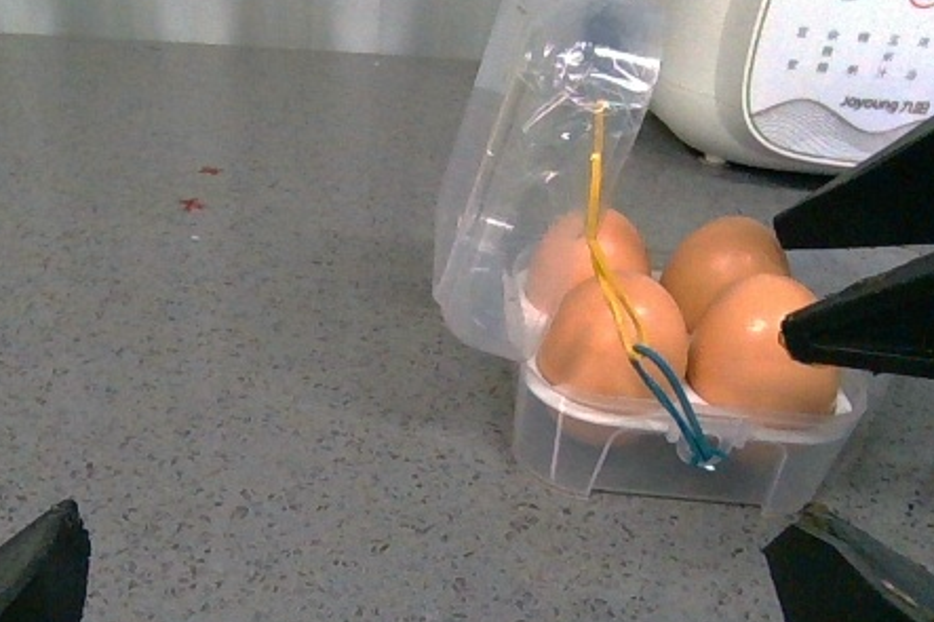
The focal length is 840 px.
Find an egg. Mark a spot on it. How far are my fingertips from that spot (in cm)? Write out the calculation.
Where the fingertips would meet: pixel (428, 533), depth: about 10.2 cm
Egg: pixel (743, 370), depth: about 22.9 cm
Ahead = object depth - fingertip depth = 22.9 - 10.2 = 12.7 cm
Right of the fingertips: about 9.7 cm
Down from the fingertips: about -1.8 cm
Straight-line distance = sqrt(ahead^2 + right^2 + down^2) = sqrt(12.7^2 + 9.7^2 + (-1.8)^2) = 16.1 cm
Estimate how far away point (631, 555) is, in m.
0.231
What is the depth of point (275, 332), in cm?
32.0
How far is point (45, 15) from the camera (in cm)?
70.8
